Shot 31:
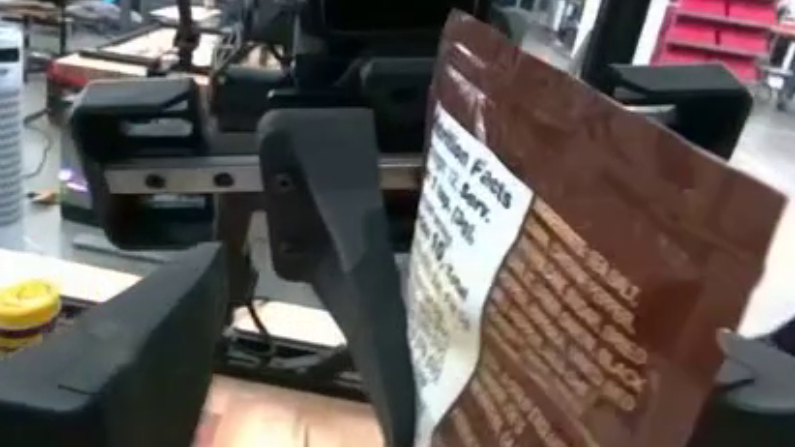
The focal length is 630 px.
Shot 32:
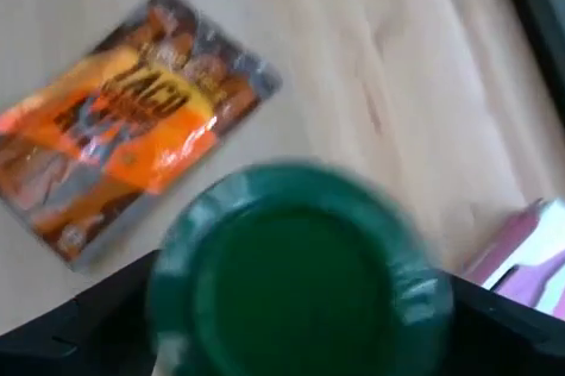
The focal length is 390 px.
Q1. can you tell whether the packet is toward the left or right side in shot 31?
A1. Right

